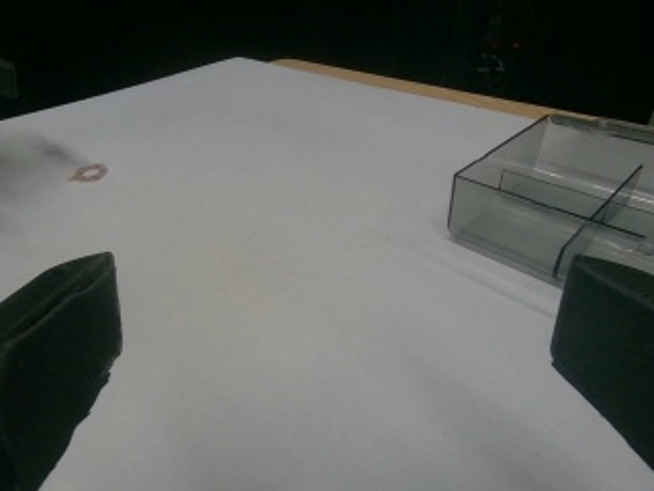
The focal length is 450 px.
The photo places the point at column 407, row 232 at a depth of 0.284 meters.
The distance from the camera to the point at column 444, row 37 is 1.509 meters.
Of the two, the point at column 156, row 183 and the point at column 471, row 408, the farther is the point at column 156, row 183.
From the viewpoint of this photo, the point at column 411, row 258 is 0.261 meters away.
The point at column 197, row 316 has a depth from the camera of 0.225 meters.
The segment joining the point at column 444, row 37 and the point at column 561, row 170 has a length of 1.363 meters.
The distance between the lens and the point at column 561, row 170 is 0.325 meters.
